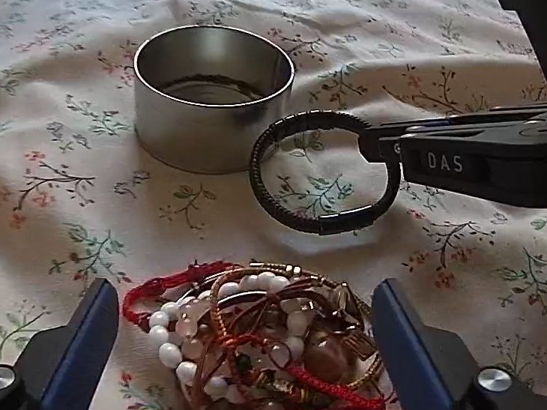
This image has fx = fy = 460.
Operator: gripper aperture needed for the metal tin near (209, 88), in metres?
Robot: The metal tin near (209, 88): about 0.090 m.
